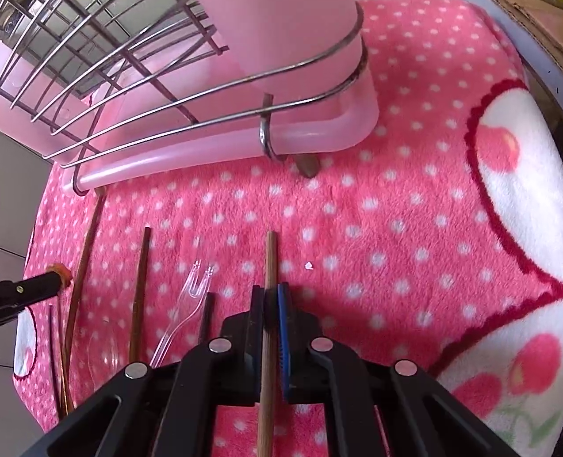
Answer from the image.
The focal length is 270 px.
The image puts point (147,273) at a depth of 15.7 cm.
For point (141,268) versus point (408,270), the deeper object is point (141,268).
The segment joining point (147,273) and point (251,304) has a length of 9.0 cm.
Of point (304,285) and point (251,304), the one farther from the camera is point (304,285).
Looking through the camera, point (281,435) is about 10.4 cm away.
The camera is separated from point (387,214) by 12.2 cm.
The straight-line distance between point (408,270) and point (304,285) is 4.8 cm.
